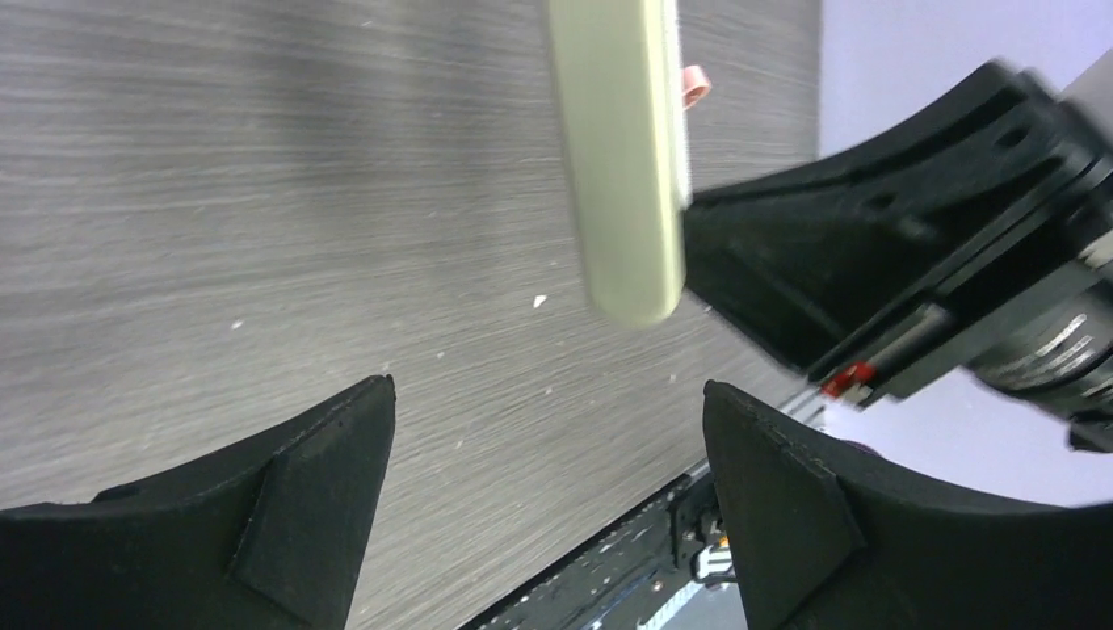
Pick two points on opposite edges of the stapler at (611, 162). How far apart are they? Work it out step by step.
Physical size ≈ 3.3 cm
Opposite edges: (566, 166), (687, 156)
Size in pixels = √((687 - 566)² + (166 - 156)²) = 121 px
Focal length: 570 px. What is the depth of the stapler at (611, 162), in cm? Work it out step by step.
Distance = focal length × physical size / size in pixels = 570 × 3.3 / 121 = 15.5 cm
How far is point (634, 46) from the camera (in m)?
0.13
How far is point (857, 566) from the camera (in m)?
0.07
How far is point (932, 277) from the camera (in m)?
0.16
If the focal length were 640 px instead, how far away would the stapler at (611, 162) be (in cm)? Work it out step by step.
Distance = focal length × physical size / size in pixels = 640 × 3.3 / 121 = 17.5 cm
